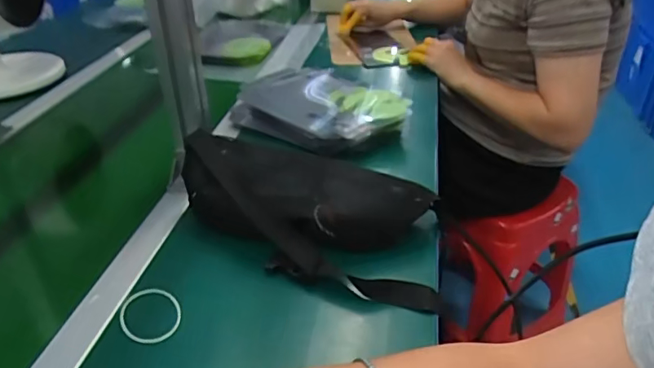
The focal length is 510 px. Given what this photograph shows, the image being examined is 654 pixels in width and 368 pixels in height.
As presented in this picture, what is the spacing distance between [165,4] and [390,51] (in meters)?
0.56

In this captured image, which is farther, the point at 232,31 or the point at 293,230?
the point at 232,31

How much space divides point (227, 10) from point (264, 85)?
37.3cm

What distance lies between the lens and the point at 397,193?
0.57 metres

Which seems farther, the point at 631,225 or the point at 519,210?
the point at 631,225

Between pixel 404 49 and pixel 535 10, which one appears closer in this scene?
pixel 535 10

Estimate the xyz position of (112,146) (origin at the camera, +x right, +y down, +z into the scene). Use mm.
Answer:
(-421, -73, 1001)

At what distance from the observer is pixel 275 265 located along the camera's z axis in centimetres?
51.5

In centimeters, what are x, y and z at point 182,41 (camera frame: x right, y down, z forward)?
(-15.3, -15.1, 54.0)

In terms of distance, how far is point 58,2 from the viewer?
71.29 inches

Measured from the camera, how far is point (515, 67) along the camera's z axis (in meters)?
0.90

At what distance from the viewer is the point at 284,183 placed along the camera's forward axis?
0.56 metres

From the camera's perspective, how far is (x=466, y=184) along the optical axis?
999 mm

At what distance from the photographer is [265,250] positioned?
0.52m

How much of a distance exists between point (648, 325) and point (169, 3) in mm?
479

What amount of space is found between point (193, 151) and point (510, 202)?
68.5cm

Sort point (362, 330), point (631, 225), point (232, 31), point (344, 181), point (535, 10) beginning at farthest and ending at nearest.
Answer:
1. point (631, 225)
2. point (232, 31)
3. point (535, 10)
4. point (344, 181)
5. point (362, 330)

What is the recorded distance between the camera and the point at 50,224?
0.98m

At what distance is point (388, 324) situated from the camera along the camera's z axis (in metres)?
0.47

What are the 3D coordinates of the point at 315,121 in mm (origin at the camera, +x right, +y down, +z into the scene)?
(-15, -85, 694)

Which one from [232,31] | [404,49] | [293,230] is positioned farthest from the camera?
[232,31]

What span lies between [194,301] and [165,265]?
5.7 centimetres

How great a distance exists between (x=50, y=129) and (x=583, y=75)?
0.92 metres
